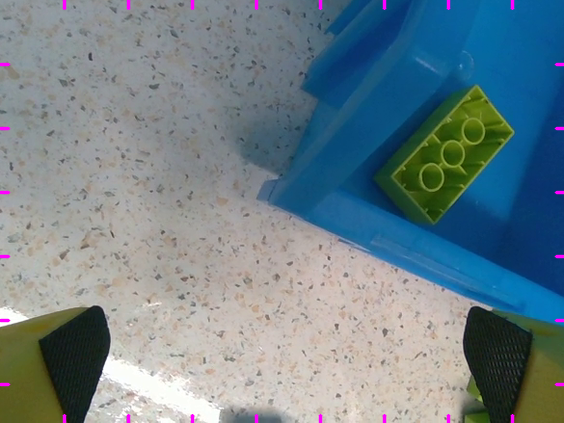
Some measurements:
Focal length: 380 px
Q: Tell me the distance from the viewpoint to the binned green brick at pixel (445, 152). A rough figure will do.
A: 181 mm
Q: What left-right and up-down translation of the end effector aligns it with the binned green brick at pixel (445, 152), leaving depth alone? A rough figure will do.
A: 76 mm right / 7 mm up
